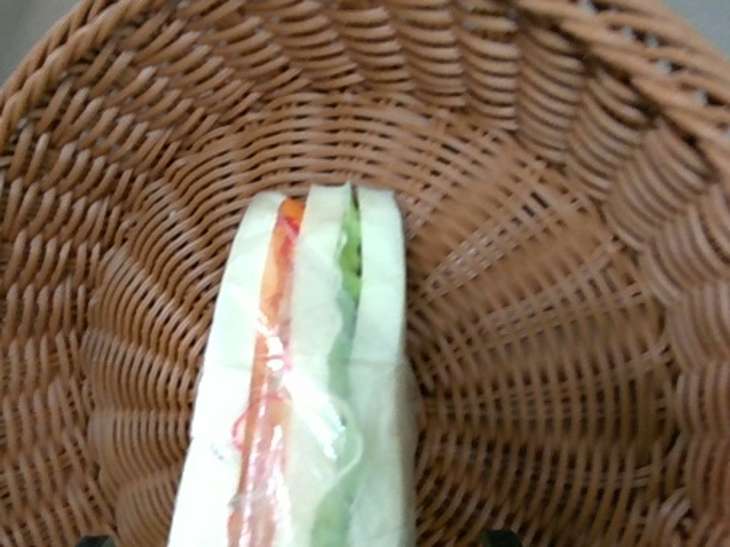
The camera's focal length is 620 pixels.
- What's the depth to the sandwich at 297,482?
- I'd estimate 13.2 cm.
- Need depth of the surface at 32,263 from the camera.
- Maybe 23.2 cm.
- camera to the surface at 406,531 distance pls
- Estimated at 13.9 cm.
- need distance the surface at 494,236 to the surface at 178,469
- 14.7 cm or so.
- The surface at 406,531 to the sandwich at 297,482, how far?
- Estimated: 2.9 cm.
